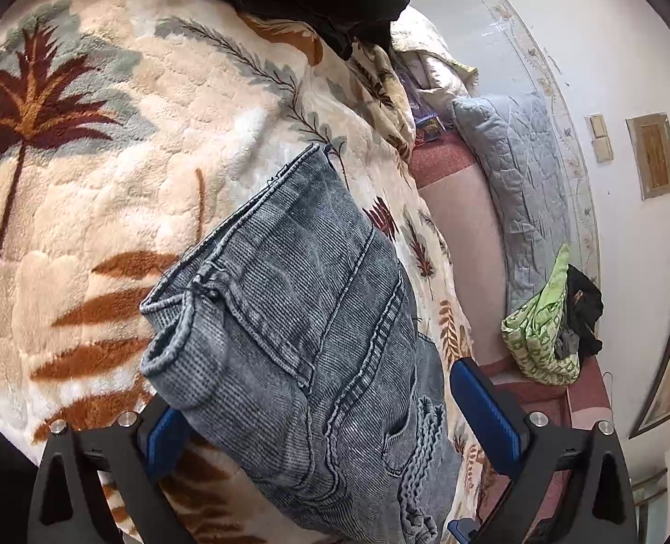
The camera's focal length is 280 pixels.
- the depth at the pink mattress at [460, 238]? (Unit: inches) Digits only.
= 27
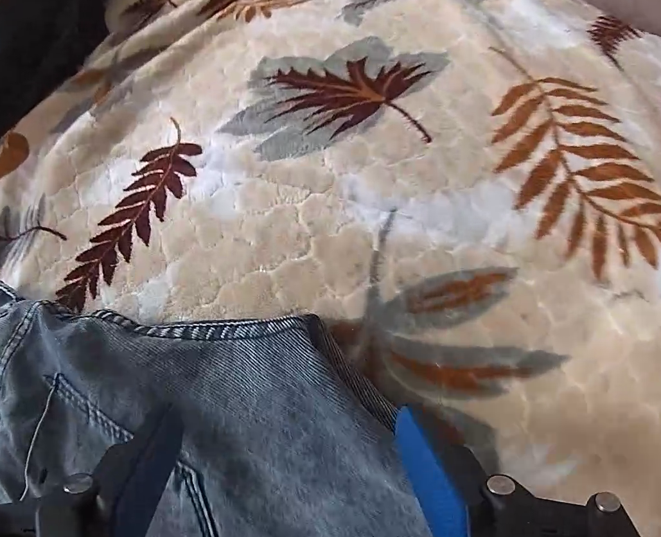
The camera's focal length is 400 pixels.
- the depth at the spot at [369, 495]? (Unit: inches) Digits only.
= 6
